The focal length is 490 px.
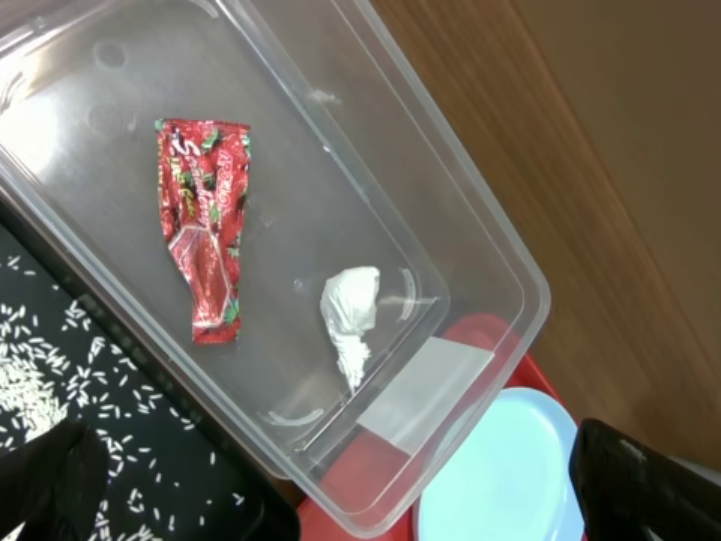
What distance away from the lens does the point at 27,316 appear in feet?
0.838

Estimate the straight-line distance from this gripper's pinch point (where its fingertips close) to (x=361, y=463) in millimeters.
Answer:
213

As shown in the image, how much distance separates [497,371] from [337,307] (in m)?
0.106

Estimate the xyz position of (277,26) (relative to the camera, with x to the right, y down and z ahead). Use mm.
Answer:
(-56, -163, 322)

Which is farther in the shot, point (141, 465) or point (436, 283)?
point (436, 283)

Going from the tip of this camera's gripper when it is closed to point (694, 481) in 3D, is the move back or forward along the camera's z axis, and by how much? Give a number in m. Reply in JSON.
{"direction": "back", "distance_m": 0.026}

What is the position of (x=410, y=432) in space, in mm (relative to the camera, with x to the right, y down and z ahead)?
(29, 94, 285)

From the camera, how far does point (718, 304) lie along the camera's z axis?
1.954ft

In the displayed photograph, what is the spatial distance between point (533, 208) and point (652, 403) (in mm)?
260

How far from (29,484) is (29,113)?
0.870ft

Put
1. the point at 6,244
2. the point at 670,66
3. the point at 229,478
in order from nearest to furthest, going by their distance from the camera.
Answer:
the point at 6,244 < the point at 229,478 < the point at 670,66

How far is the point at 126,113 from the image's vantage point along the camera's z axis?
0.289 metres

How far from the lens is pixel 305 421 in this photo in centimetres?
33.2

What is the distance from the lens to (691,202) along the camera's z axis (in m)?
0.570

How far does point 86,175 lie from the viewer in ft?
0.906

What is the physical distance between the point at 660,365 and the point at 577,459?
0.533 metres

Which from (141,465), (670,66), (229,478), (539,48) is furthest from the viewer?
(670,66)

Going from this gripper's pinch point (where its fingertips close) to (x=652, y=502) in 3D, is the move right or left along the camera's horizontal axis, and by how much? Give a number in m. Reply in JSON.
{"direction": "right", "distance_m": 0.048}

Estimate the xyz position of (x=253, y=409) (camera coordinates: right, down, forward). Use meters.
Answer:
(-0.070, 0.091, 0.315)

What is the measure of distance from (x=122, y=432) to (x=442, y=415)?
0.185m

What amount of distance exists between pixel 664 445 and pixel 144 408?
1.754 feet

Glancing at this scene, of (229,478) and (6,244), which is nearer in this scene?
(6,244)

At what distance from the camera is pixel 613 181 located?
0.513 meters

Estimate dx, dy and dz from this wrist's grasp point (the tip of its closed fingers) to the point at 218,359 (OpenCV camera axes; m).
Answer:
(-0.085, 0.023, 0.212)

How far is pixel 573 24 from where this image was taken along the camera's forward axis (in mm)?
487

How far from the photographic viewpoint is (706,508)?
63 mm
